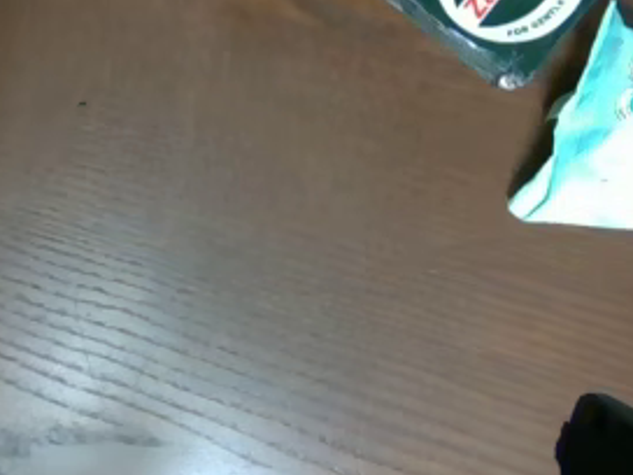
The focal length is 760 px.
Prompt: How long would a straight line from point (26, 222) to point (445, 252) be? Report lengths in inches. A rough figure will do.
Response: 7 in.

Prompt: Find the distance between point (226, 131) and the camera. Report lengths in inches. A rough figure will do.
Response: 12 in.

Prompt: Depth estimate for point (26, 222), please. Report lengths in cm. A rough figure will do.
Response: 29 cm.

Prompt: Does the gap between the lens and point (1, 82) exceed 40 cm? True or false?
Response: False.

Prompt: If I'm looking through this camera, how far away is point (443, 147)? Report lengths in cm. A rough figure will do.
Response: 31 cm.

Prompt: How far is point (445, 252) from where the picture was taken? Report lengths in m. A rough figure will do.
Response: 0.31 m.

